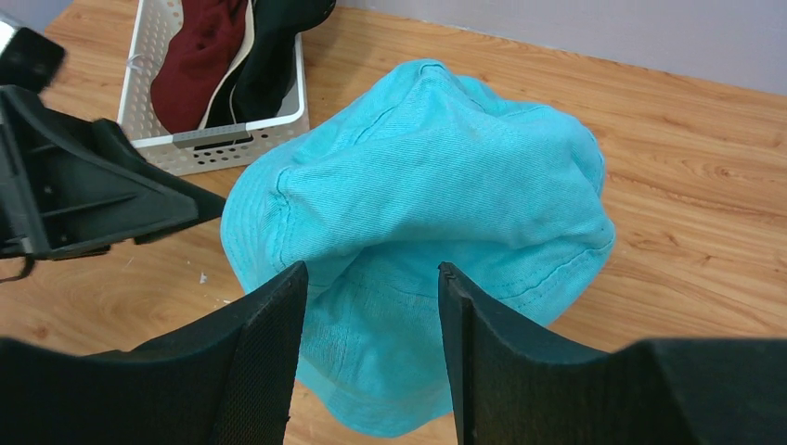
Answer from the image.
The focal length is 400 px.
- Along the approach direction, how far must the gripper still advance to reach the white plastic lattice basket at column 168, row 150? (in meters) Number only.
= 0.263
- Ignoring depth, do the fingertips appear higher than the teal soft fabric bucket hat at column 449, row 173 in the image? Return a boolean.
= False
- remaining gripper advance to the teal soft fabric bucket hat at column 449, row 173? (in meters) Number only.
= 0.028
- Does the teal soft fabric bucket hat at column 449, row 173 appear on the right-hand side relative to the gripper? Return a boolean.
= True
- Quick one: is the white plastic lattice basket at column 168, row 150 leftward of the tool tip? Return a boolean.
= True
